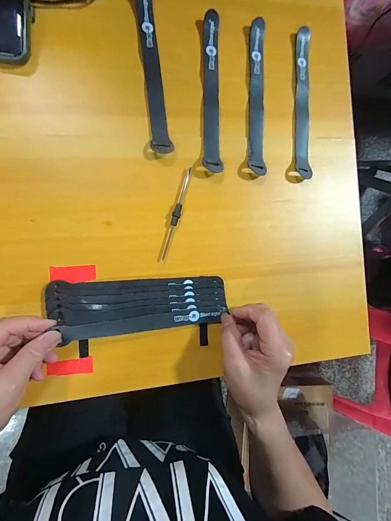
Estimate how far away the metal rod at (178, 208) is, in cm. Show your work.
Endpoints: (187, 169), (165, 259)
Physical size: about 11.0 cm
Size in the image = sqrt((187 - 165)^2 + (259 - 169)^2) = 93 px
Focal length: about 260 px
Distance = focal length * physical size / size in the image = 260 * 11.0 / 93 = 30.8 cm
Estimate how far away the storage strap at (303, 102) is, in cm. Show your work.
Endpoints: (301, 26), (303, 179)
Physical size: about 19.9 cm
Size in the image = sqrt((303 - 301)^2 + (179 - 26)^2) = 153 px
Distance = focal length * physical size / size in the image = 260 * 19.9 / 153 = 33.8 cm
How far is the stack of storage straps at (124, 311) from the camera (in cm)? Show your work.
Endpoints: (46, 315), (224, 289)
Physical size: about 20.4 cm
Size in the image = sqrt((224 - 46)^2 + (315 - 289)^2) = 180 px
Distance = focal length * physical size / size in the image = 260 * 20.4 / 180 = 29.5 cm
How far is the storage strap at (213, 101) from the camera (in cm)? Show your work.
Endpoints: (208, 10), (213, 173)
Physical size: about 20.0 cm
Size in the image = sqrt((213 - 208)^2 + (173 - 10)^2) = 163 px
Distance = focal length * physical size / size in the image = 260 * 20.0 / 163 = 31.9 cm
